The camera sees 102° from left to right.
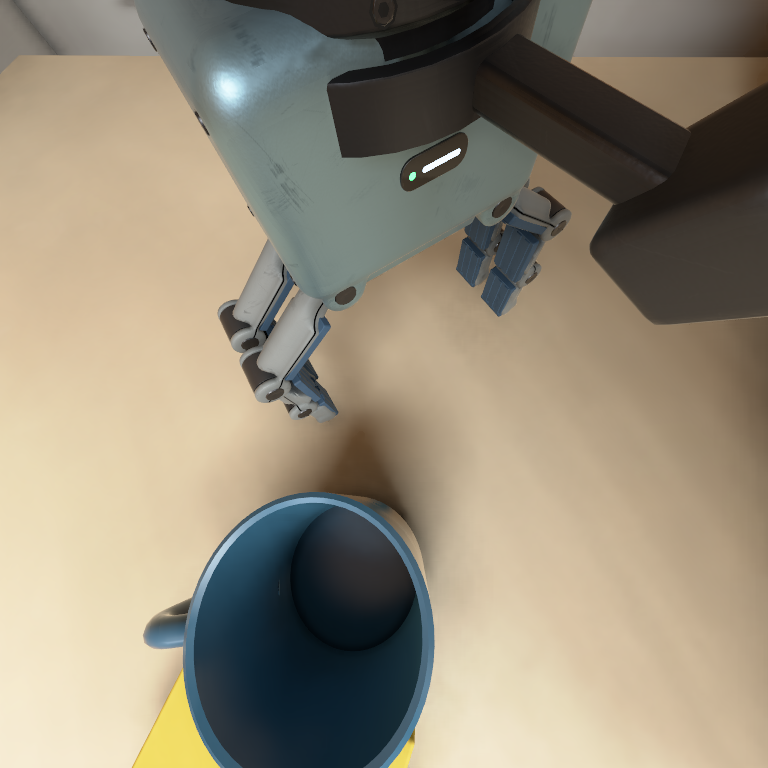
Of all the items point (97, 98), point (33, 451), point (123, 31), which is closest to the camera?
point (33, 451)

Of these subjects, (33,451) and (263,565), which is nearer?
(263,565)

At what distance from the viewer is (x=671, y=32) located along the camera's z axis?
41.6cm

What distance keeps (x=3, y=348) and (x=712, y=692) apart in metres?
0.565

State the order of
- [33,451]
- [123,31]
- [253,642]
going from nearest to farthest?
[253,642]
[33,451]
[123,31]

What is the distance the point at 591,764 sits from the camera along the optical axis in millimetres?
153

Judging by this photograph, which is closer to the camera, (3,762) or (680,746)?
(680,746)

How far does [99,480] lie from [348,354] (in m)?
0.208

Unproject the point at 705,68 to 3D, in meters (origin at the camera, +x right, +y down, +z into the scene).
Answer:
(0.325, -0.319, 0.311)

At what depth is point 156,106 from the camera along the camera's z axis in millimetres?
392

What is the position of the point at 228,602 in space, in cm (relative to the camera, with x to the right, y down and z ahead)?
(-6.6, 9.3, 13.1)

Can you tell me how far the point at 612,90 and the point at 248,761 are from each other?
0.638 feet

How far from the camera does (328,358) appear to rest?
24.4 cm

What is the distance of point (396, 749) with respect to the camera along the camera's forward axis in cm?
9.4

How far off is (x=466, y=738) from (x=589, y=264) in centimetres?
32.0

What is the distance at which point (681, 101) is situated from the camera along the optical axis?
0.299m

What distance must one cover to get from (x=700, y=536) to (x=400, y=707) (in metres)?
0.195

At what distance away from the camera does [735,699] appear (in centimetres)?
15.5

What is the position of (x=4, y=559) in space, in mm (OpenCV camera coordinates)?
(-268, 124, 217)

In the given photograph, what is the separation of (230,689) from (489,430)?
0.599 ft

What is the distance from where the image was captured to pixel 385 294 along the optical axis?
0.851ft

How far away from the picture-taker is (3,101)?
0.436m

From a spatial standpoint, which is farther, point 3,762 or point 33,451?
point 33,451
